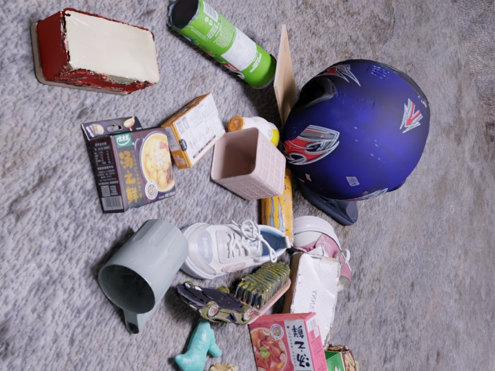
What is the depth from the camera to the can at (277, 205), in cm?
117.0
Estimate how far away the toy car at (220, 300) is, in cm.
96.1
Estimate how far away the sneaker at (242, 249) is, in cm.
101.8
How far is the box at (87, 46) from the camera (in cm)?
84.7
